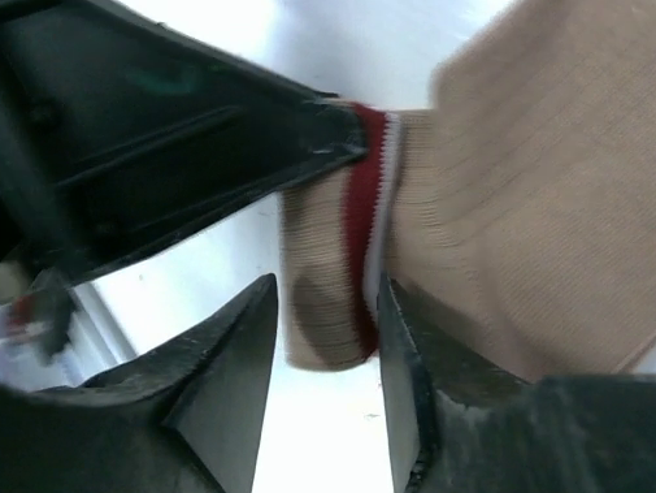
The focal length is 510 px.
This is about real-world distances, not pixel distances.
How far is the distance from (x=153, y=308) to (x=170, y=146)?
0.175m

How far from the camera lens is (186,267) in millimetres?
254

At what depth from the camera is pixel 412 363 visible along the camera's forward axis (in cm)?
8.5

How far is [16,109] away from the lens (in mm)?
113

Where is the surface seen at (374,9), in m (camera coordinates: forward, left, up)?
(0.154, -0.014, 0.073)

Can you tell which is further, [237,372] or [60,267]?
[60,267]

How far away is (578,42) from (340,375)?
0.431 feet

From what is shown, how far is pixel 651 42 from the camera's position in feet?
0.345

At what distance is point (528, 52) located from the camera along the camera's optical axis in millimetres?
124

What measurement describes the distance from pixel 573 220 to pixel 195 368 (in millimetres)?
94

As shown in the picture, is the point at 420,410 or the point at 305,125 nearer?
the point at 420,410

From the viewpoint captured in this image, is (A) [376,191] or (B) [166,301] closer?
(A) [376,191]

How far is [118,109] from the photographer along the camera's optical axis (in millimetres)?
125

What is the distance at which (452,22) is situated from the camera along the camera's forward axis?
13.7 cm

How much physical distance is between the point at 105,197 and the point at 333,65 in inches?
3.34

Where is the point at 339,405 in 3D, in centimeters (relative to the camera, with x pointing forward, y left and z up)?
(19.2, -0.4, -5.9)

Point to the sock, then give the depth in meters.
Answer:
[568,177], 0.122 meters

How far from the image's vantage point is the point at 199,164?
0.444 ft
